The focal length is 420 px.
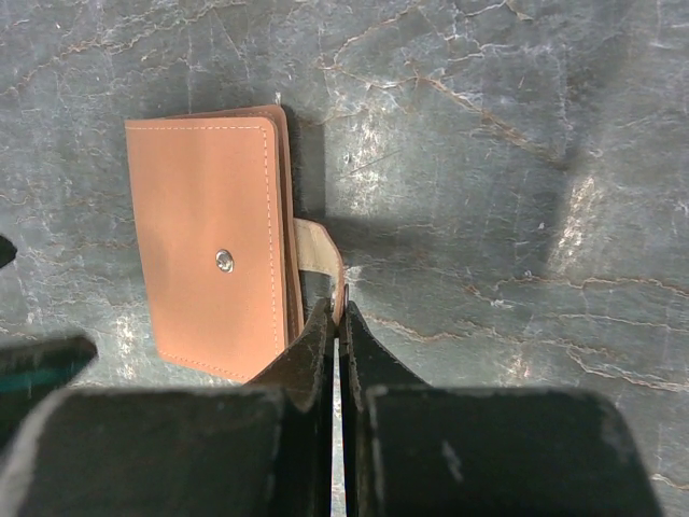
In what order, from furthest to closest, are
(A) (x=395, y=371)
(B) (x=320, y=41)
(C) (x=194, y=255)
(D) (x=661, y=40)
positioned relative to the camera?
(C) (x=194, y=255), (B) (x=320, y=41), (D) (x=661, y=40), (A) (x=395, y=371)

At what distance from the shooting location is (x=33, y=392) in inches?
5.22

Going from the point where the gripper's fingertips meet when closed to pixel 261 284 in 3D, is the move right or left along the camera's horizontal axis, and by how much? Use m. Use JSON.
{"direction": "left", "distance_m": 0.028}

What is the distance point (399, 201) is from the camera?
14.8 cm

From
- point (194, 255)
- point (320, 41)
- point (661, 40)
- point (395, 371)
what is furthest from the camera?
point (194, 255)

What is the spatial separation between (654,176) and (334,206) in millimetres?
100

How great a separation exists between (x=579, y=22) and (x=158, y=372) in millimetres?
235

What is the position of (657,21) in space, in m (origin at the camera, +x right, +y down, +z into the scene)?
(0.081, -0.062, 0.108)

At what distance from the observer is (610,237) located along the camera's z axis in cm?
12.6

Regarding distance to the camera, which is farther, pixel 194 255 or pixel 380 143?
pixel 194 255

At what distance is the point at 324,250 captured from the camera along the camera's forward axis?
0.159m

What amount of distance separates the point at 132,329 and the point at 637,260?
227 millimetres

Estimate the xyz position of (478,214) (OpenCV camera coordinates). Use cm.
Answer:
(4.5, -1.5, 13.9)

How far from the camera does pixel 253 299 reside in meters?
0.158

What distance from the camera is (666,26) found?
108mm

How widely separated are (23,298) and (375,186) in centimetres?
23.9

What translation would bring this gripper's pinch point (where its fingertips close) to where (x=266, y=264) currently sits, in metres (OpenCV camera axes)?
(-0.025, -0.016, 0.001)

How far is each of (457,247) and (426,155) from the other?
1.29 inches

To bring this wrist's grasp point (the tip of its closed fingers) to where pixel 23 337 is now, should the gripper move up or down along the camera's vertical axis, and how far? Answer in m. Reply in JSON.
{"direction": "down", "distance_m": 0.033}

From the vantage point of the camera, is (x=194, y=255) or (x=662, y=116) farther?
(x=194, y=255)

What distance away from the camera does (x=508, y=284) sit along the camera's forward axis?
14.2 cm

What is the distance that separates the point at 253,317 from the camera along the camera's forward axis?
0.526 feet

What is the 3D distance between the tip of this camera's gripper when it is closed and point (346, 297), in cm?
0.5

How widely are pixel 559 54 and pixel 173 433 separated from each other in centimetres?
13.4

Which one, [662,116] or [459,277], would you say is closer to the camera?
[662,116]

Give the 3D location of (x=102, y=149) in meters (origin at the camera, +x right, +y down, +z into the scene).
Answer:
(-0.112, -0.052, 0.195)

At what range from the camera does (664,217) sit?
0.119 metres
